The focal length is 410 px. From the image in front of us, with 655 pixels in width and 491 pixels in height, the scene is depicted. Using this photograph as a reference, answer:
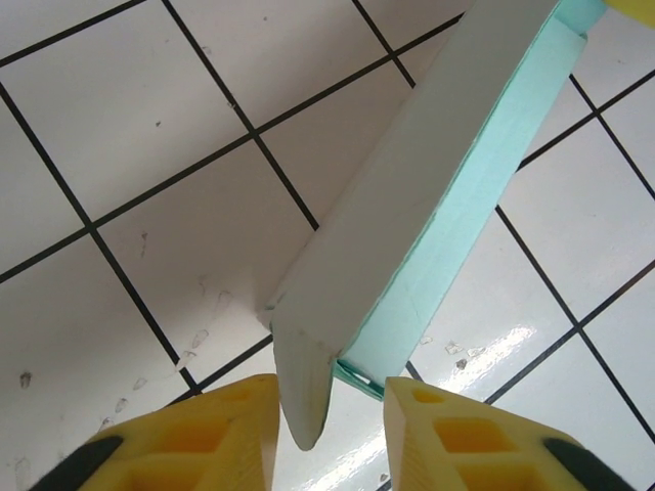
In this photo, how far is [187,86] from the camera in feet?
0.741

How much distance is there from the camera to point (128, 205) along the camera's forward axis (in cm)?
21.3

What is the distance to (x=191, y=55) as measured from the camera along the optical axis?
0.750 feet

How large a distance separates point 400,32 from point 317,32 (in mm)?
52

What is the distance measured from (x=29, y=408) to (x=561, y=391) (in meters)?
0.285

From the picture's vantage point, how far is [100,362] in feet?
0.661

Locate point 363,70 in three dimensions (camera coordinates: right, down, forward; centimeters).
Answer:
(2.3, -10.7, 24.4)

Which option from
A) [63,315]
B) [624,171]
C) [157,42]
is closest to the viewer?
[63,315]

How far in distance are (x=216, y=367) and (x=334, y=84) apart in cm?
17.3

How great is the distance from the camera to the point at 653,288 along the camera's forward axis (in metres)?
0.253

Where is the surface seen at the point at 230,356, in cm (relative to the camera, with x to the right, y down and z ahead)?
(-4.9, 5.7, 21.1)

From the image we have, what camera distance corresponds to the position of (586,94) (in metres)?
0.265

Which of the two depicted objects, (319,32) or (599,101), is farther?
(599,101)

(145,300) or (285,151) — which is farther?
(285,151)

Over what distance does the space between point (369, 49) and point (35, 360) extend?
0.819ft

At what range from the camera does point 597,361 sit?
0.241 metres

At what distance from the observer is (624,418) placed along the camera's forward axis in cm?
23.9
